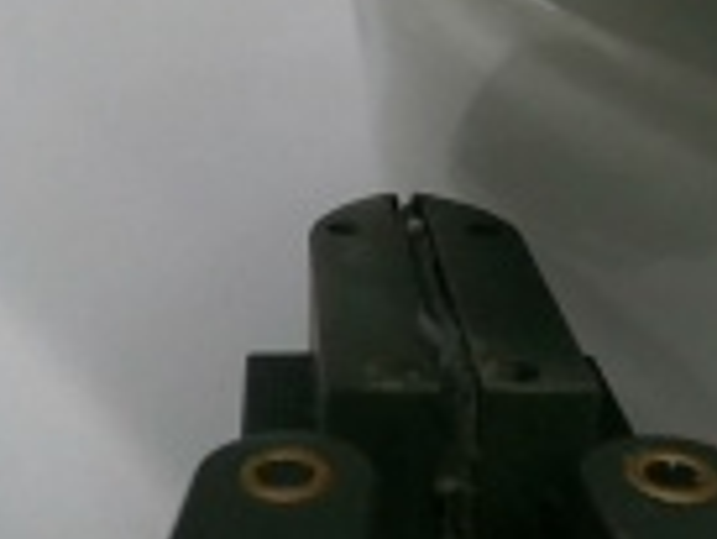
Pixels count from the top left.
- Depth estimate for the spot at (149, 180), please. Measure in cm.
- I'd estimate 15.5 cm.
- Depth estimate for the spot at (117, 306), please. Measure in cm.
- I'd estimate 14.6 cm.
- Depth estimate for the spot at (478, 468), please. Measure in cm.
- I'd estimate 8.0 cm.
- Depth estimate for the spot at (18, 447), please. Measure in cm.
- I'd estimate 13.7 cm.
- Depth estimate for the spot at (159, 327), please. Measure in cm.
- I'd estimate 14.3 cm.
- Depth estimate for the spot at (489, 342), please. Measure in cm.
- I'd estimate 8.4 cm.
